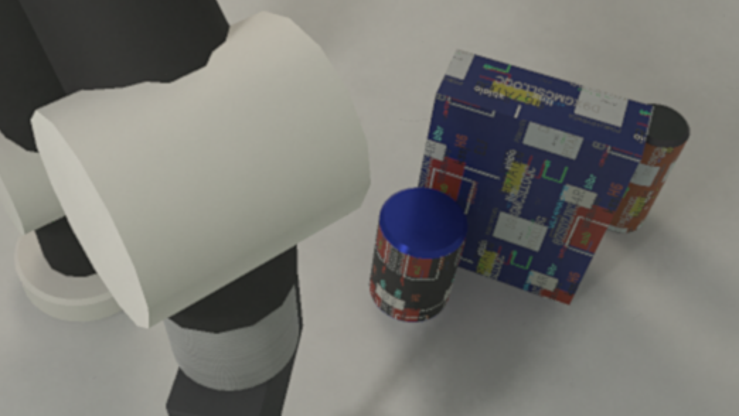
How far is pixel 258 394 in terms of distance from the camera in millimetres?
432

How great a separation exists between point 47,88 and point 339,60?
46.2cm

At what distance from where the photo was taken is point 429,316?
2.582 feet

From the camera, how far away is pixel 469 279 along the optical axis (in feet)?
2.713

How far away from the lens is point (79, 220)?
1.144 feet

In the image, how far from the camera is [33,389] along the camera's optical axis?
721mm

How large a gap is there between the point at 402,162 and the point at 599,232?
0.806ft

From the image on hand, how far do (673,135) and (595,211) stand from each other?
12.3 cm

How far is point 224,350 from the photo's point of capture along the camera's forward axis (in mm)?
402

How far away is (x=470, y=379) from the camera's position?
2.507ft

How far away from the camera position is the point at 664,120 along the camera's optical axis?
2.575 ft

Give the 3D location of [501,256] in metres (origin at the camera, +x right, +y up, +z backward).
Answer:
(0.119, -0.044, -0.798)

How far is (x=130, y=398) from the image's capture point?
724 millimetres

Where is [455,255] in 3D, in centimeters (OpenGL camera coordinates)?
(7.0, -3.9, -72.4)

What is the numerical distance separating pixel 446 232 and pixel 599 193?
12.3 cm

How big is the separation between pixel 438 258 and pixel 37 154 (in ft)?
1.056

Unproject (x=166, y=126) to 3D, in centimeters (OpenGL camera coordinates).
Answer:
(-7.3, 2.9, -30.6)
